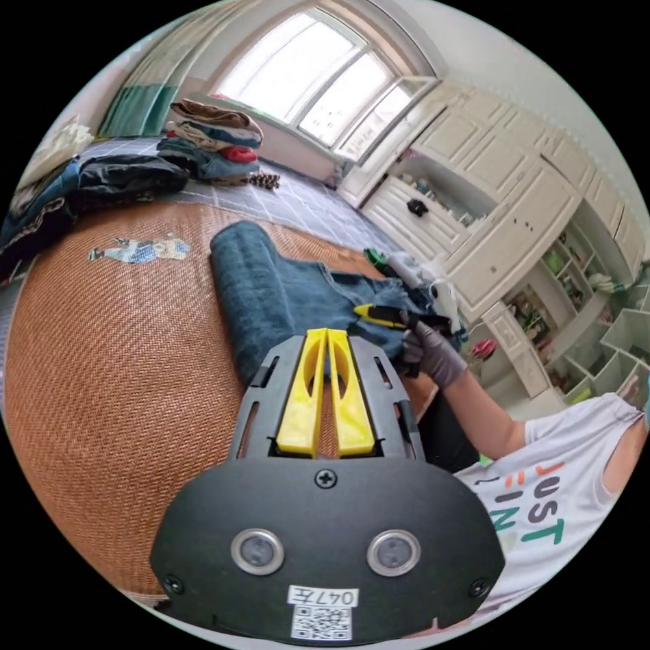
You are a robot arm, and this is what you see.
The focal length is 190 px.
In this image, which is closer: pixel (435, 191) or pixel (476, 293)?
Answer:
It looks like pixel (476, 293) is nearer.
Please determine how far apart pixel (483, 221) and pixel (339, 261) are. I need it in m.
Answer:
Just about 1.99 meters.
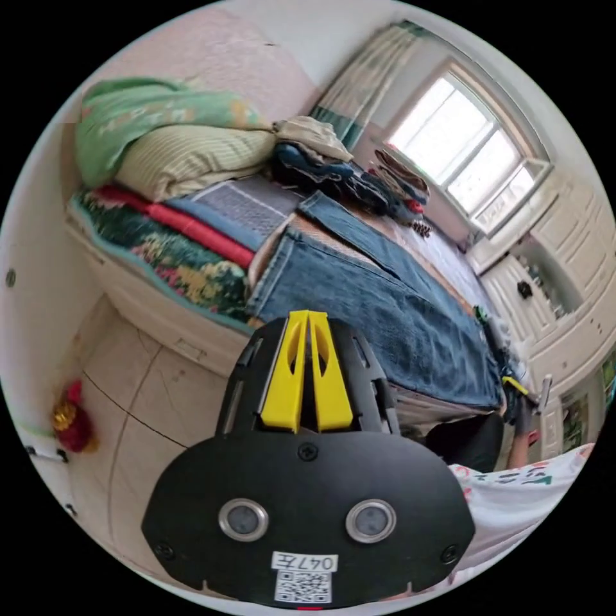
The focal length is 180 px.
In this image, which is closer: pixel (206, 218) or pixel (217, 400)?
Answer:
It looks like pixel (206, 218) is nearer.
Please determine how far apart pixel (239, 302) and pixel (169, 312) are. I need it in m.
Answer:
Just about 0.26 meters.
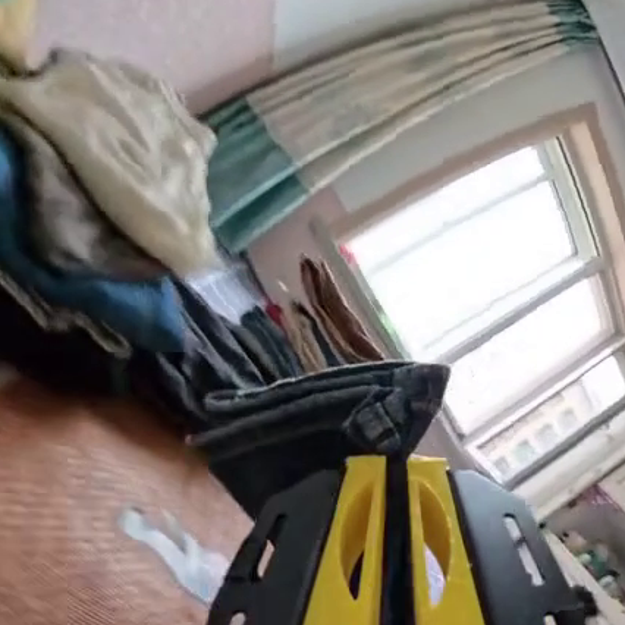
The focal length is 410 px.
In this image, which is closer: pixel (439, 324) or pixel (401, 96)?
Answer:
It looks like pixel (401, 96) is nearer.
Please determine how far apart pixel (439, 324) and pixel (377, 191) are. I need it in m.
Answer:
Just about 1.31 meters.
